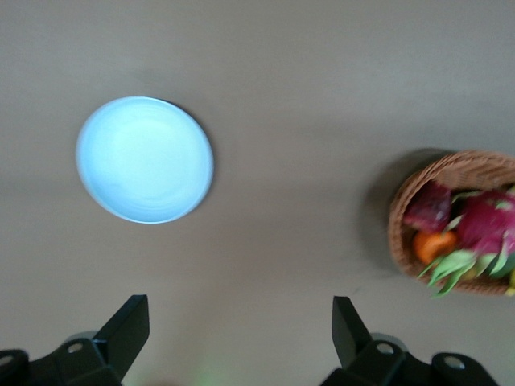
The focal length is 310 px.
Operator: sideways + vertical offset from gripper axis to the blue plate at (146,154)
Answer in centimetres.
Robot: 17.1 centimetres left; 9.9 centimetres up
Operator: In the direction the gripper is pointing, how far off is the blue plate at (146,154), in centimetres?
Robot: approximately 33.8 centimetres
